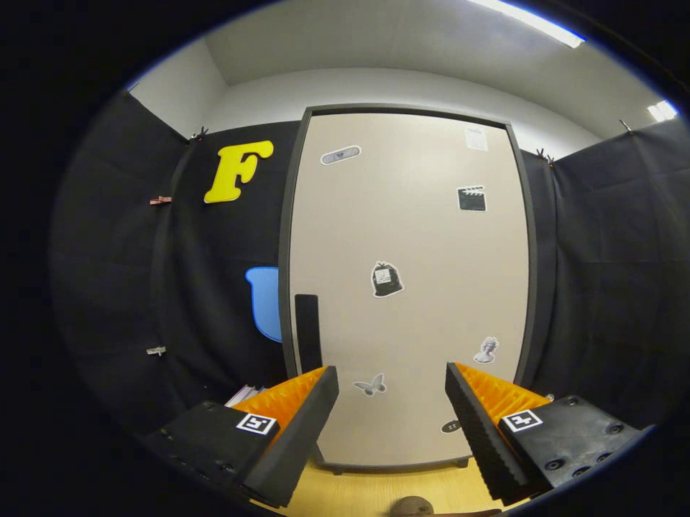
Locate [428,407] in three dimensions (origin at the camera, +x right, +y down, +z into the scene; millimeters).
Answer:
(117, 269, 281)

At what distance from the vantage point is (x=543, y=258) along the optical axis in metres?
0.72

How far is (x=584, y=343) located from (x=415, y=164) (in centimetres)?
102.2

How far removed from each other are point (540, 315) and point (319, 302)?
37.69 inches

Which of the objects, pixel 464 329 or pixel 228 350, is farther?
pixel 228 350

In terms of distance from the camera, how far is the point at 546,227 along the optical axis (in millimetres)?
719

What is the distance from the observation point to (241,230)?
2.598ft

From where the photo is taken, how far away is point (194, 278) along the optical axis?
75.8 cm

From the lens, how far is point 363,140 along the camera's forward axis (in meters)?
0.32

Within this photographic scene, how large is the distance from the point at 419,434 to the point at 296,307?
327 millimetres

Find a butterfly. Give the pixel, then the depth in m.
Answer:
(371, 385), 0.294 m

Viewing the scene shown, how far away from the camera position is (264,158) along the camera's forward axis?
0.80 m

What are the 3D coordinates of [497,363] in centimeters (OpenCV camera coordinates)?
(22.1, 18.4, 26.6)

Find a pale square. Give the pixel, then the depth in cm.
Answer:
(476,139), 29.5 cm

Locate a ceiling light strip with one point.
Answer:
(538, 24)

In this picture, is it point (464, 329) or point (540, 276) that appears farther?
point (540, 276)

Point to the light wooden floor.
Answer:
[373,492]

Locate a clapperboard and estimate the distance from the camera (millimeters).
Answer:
(472,199), 288 millimeters

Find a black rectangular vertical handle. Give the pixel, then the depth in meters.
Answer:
[308, 332], 0.309 meters

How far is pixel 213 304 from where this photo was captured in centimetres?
76.2

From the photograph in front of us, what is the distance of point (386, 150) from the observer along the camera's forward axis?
31.5cm

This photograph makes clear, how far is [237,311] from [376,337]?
0.65 meters
